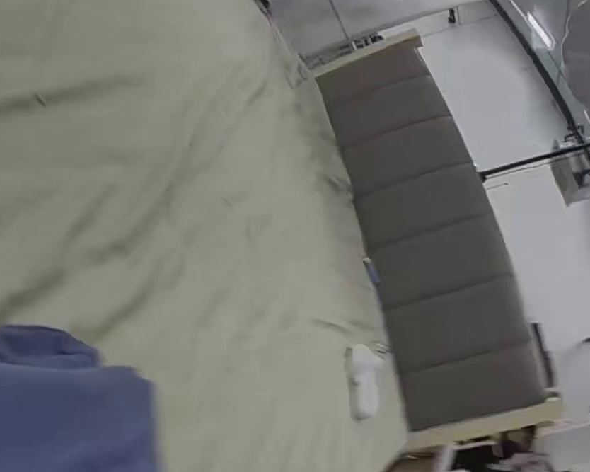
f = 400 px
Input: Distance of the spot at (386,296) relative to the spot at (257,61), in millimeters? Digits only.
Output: 633
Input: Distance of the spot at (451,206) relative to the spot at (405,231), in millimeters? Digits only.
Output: 140
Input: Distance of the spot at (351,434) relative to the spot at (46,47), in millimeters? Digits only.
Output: 582
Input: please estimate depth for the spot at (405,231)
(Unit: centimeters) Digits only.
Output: 103.4
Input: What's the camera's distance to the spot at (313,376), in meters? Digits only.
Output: 0.477
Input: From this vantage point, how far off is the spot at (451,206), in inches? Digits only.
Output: 39.5
